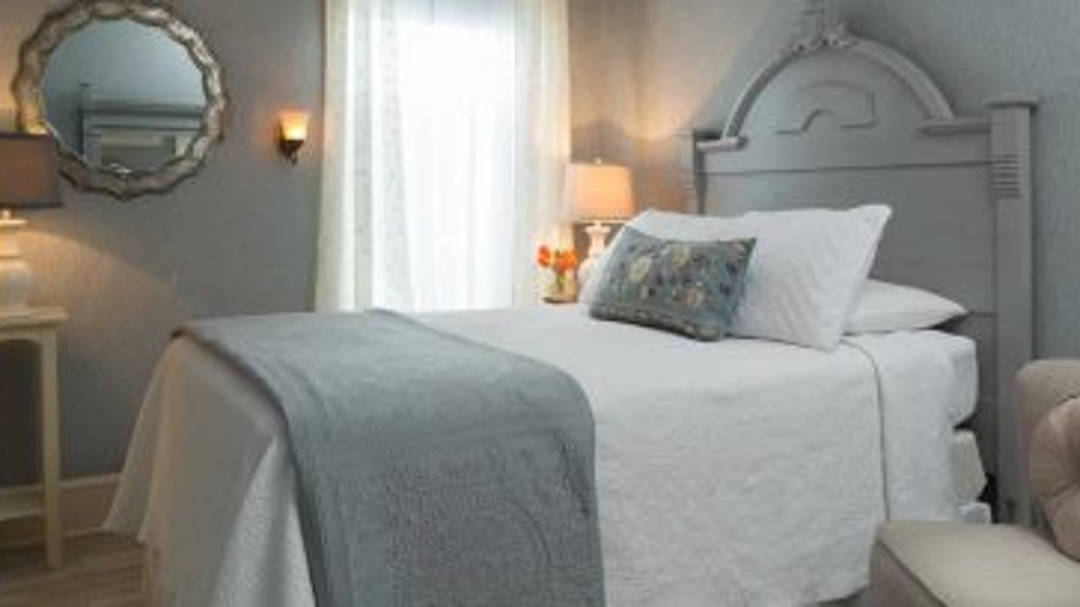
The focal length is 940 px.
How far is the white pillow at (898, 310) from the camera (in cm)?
259.6
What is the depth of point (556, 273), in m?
4.006
